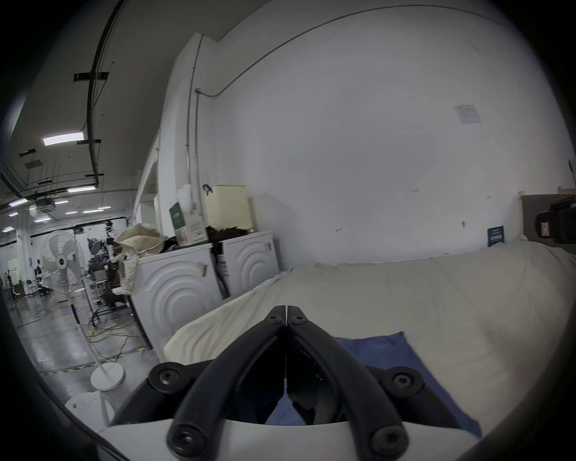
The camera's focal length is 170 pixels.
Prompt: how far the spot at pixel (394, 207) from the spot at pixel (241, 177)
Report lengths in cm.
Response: About 163.7 centimetres

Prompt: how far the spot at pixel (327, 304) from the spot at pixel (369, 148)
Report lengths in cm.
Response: About 112.6 centimetres

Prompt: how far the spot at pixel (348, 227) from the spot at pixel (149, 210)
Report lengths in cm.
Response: About 500.2 centimetres

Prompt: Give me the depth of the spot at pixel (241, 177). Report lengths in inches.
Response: About 75.4 inches

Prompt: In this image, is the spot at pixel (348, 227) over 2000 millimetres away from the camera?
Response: Nope

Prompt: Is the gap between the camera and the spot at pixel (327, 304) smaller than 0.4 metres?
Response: Nope

